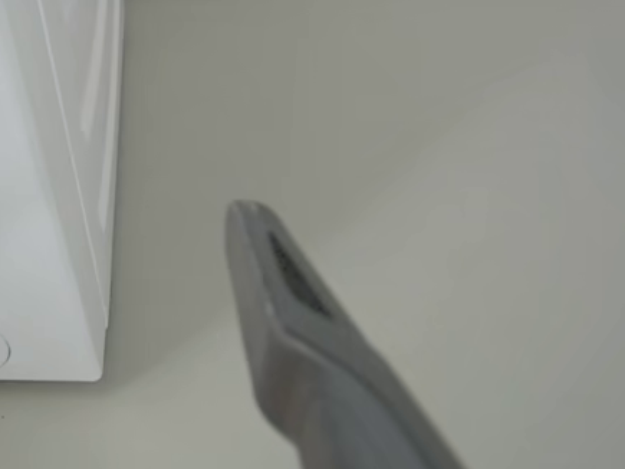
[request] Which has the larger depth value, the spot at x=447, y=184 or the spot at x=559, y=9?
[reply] The spot at x=559, y=9.
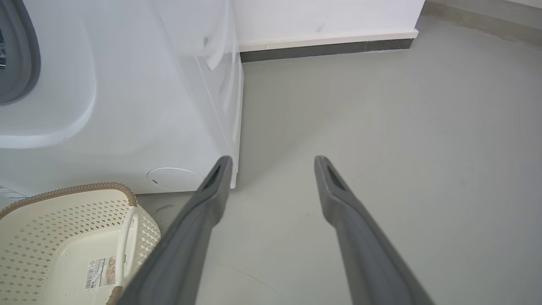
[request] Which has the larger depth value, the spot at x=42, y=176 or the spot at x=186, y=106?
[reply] The spot at x=42, y=176.
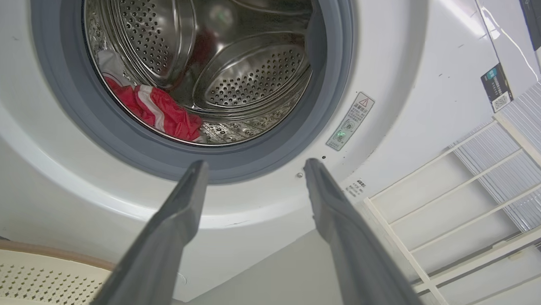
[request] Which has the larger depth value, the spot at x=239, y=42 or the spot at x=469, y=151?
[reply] The spot at x=469, y=151.
